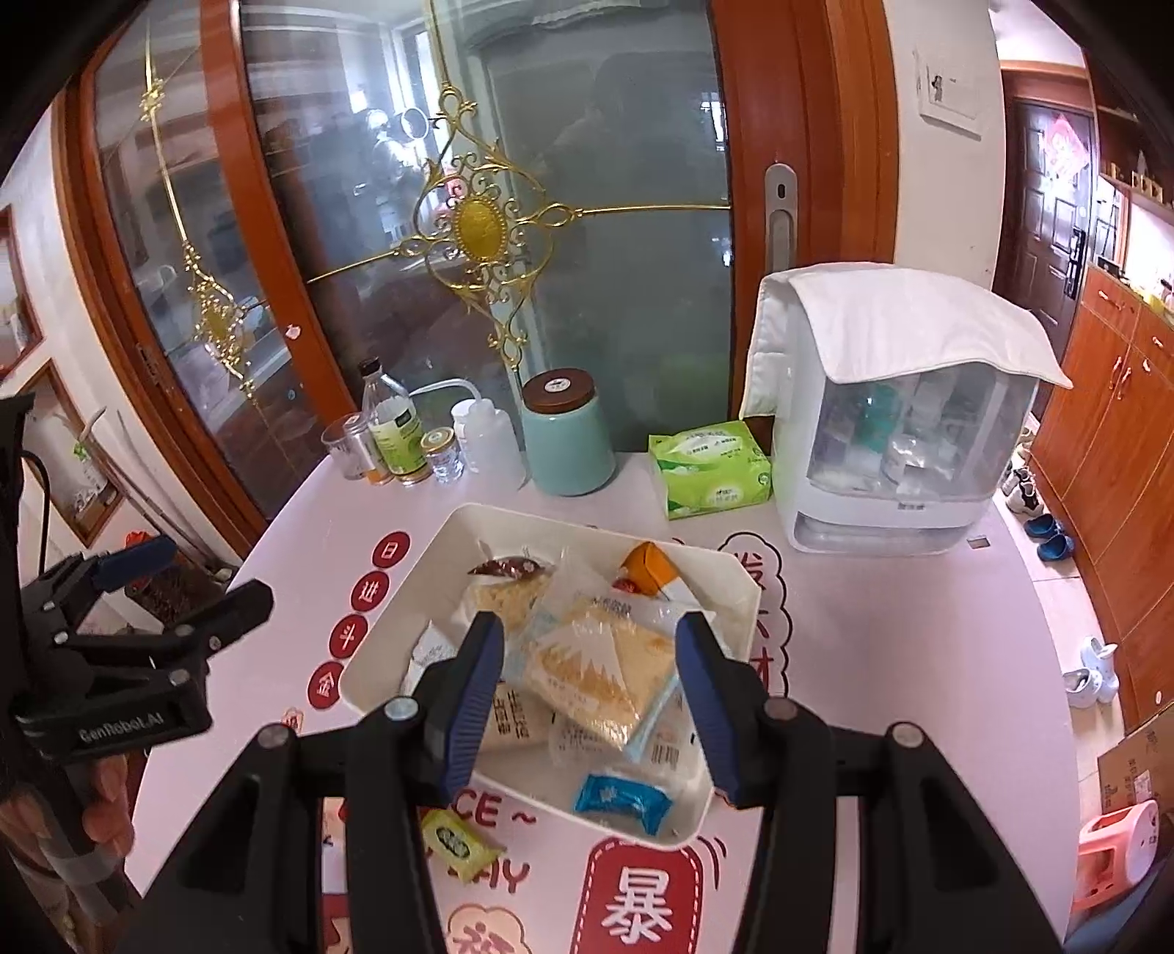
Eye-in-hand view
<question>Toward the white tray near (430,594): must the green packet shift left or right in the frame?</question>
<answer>left</answer>
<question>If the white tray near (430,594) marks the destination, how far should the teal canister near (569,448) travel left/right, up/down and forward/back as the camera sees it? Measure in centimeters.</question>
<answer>left: 13.8, then down: 15.7, then back: 9.3</answer>
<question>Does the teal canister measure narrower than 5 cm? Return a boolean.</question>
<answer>False</answer>
